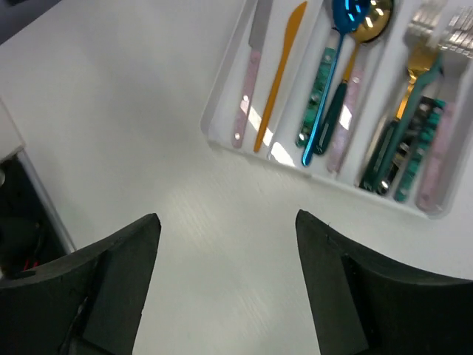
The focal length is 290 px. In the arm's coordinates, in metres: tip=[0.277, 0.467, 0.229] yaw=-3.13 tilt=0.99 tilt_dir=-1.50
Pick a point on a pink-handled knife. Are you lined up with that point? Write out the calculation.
Pink-handled knife: pixel (259, 36)
Going straight down, the gripper lands at: (249, 214)
Error right in the image ≈ 0.015 m
Error up in the image ≈ 0.205 m
Image right, in the arm's axes = (cos(yaw), sin(yaw)) = (cos(-3.13), sin(-3.13)) = (-1.000, -0.012)
Image up, in the arm's axes = (-sin(yaw), cos(yaw)) = (0.012, -1.000)
Move = error right · image right + error up · image up = 0.015 · (-1.000, -0.012) + 0.205 · (0.012, -1.000) = (-0.013, -0.205) m
New position = tip + move = (0.277, 0.467) + (-0.013, -0.205) = (0.264, 0.262) m
Distance to move = √((-0.013)² + (-0.205)²) = 0.205 m
Lined up (within 0.02 m)? 0.205 ≥ 0.02, so no
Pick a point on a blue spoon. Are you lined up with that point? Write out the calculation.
Blue spoon: pixel (350, 12)
Going straight down, the gripper lands at: (249, 214)
Error right in the image ≈ 0.113 m
Error up in the image ≈ 0.213 m
Image right, in the arm's axes = (cos(yaw), sin(yaw)) = (cos(-3.13), sin(-3.13)) = (-1.000, -0.012)
Image up, in the arm's axes = (-sin(yaw), cos(yaw)) = (0.012, -1.000)
Move = error right · image right + error up · image up = 0.113 · (-1.000, -0.012) + 0.213 · (0.012, -1.000) = (-0.110, -0.214) m
New position = tip + move = (0.277, 0.467) + (-0.110, -0.214) = (0.167, 0.253) m
Distance to move = √((-0.110)² + (-0.214)²) = 0.241 m
Lined up (within 0.02 m)? 0.241 ≥ 0.02, so no
